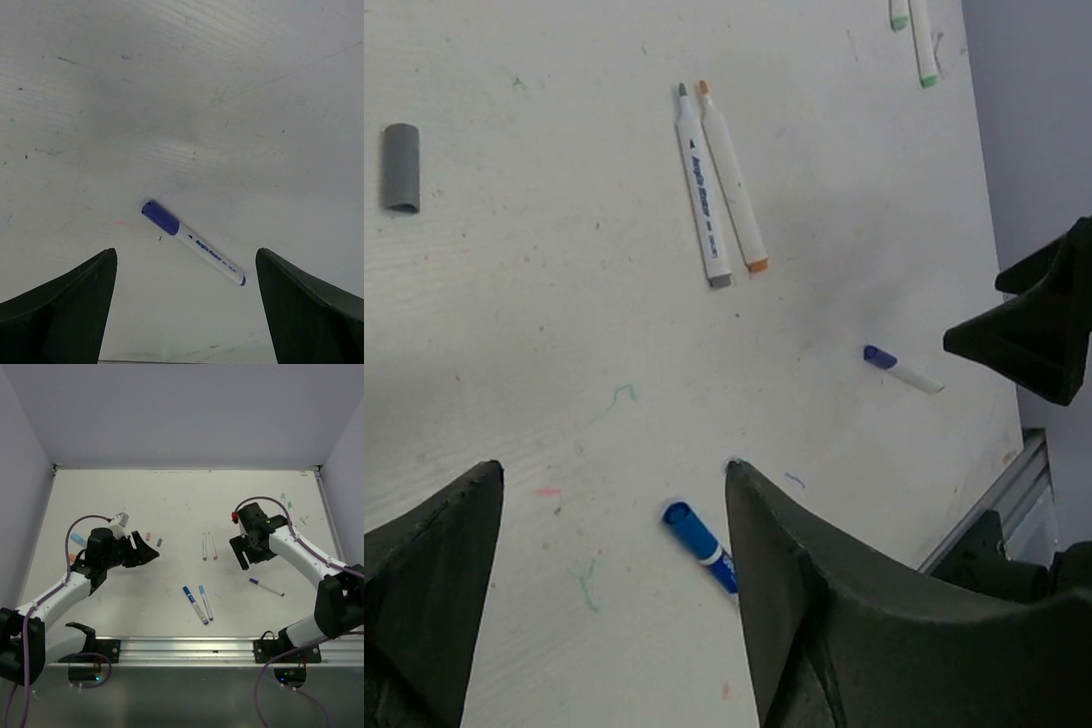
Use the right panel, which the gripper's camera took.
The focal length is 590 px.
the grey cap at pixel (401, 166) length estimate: 32 mm
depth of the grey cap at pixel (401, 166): 213 mm
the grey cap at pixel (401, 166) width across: 14 mm
